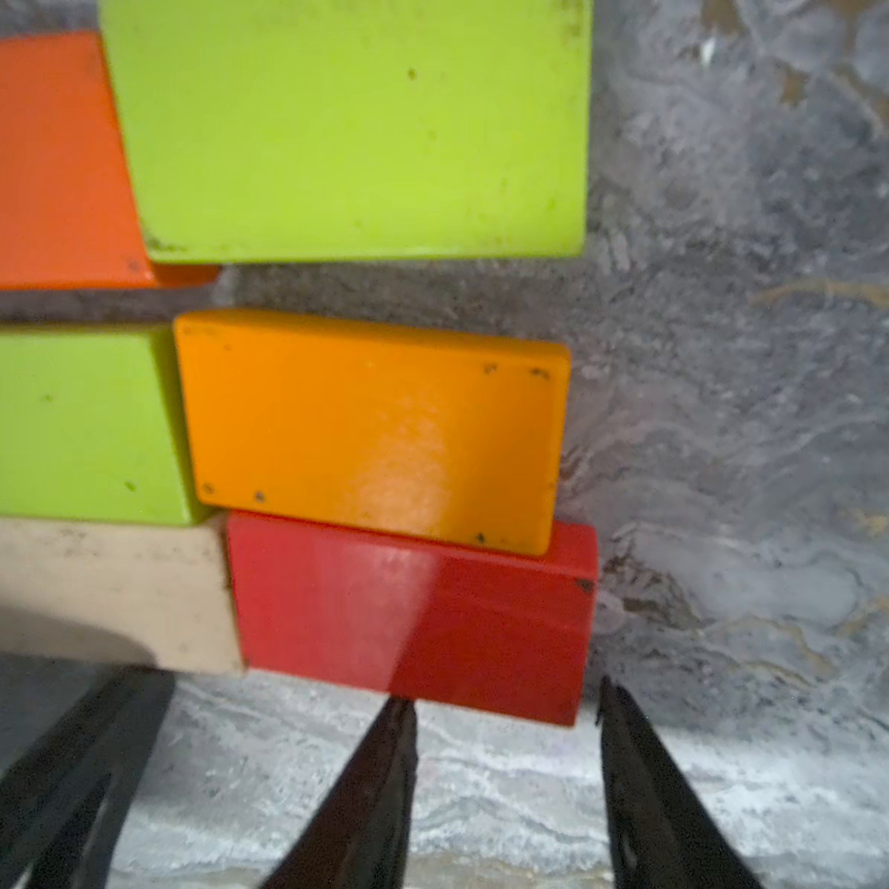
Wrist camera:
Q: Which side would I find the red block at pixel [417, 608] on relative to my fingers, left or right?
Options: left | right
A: left
